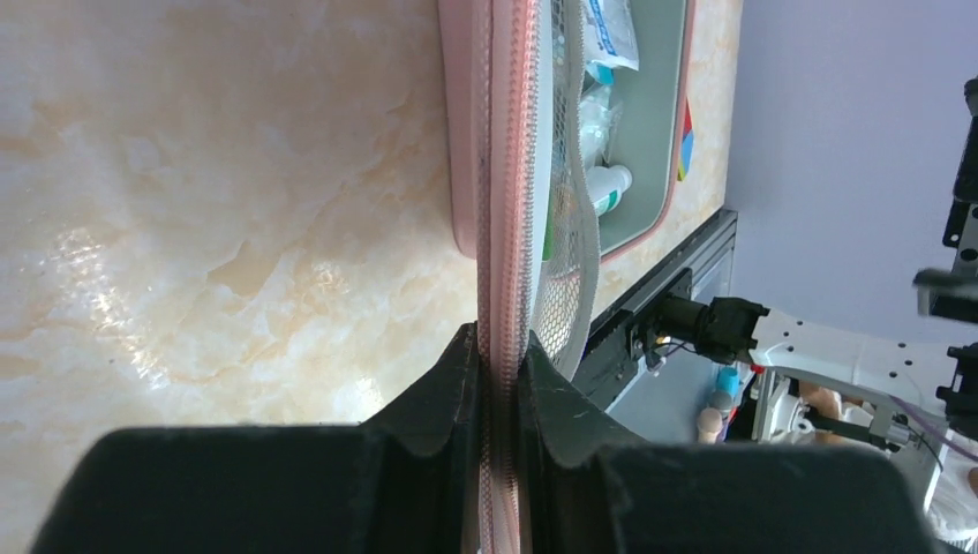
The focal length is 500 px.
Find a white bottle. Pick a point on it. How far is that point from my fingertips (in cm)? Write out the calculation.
Where the fingertips would meet: at (497, 342), depth ≈ 14.9 cm
White bottle: at (609, 179), depth ≈ 44.8 cm
Ahead = object depth − fingertip depth = 44.8 − 14.9 = 29.9 cm
Right of the fingertips ≈ 10.1 cm
Down from the fingertips ≈ -10.7 cm
Straight-line distance = √(ahead² + right² + down²) = √(29.9² + 10.1² + (-10.7)²) = 33.3 cm
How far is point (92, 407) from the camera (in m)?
0.25
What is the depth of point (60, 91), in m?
0.21
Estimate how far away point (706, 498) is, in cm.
3.1
